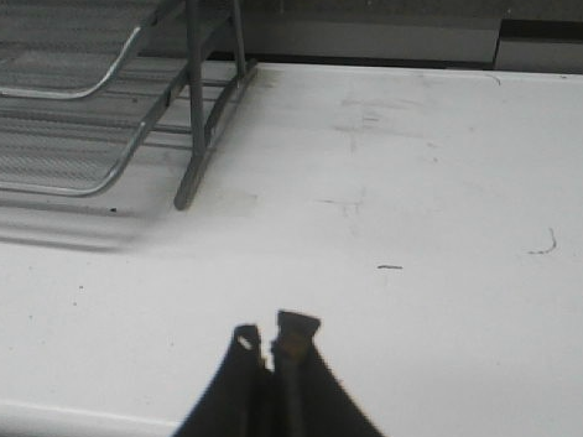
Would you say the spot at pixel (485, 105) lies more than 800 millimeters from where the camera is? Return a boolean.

False

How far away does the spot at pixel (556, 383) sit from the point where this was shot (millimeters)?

317

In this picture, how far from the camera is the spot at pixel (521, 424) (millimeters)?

297

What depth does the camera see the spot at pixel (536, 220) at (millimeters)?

433

